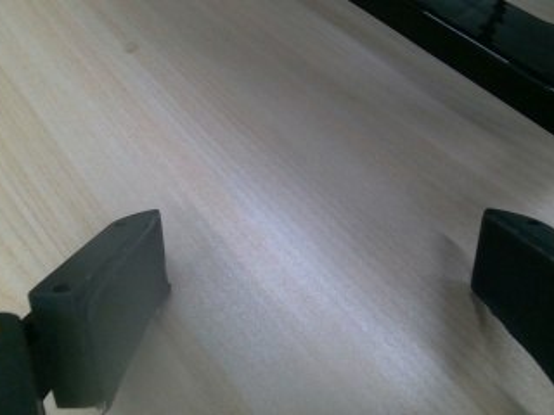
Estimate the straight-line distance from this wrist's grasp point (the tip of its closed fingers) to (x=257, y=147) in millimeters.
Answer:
34

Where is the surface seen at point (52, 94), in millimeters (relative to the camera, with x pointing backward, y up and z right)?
(-140, 42, -83)

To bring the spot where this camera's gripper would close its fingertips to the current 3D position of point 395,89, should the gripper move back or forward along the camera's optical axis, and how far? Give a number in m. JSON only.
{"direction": "forward", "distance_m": 0.021}

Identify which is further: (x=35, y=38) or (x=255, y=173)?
(x=35, y=38)

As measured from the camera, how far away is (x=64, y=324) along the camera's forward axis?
0.185 feet

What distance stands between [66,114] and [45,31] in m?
0.050

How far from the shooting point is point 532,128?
0.401 feet

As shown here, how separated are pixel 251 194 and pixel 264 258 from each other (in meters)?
0.021

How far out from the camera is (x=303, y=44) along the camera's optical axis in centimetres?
14.6

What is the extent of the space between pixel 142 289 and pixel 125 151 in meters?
0.066

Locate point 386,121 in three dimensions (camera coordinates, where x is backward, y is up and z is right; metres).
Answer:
(-0.127, 0.029, 0.037)

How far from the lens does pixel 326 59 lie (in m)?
0.142

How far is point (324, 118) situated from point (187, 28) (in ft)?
0.237

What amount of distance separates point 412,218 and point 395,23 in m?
0.084

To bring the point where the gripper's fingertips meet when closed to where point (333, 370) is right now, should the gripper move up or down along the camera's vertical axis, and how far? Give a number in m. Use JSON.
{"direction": "down", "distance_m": 0.034}

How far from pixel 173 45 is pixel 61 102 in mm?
47

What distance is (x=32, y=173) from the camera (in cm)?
12.4

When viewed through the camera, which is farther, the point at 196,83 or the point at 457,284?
the point at 196,83

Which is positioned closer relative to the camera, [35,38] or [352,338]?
[352,338]

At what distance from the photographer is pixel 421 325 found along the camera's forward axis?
0.314ft

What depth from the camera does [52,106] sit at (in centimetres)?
13.7

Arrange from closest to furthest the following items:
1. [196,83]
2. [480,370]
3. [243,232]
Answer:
[480,370]
[243,232]
[196,83]

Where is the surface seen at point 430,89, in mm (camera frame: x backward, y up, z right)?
(-132, 42, 55)

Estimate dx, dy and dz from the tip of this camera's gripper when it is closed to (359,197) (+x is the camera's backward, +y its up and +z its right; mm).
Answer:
(-2, 9, 14)

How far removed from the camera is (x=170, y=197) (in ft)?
0.384

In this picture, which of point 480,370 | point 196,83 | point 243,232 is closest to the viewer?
point 480,370

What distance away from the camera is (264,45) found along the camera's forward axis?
0.481 ft
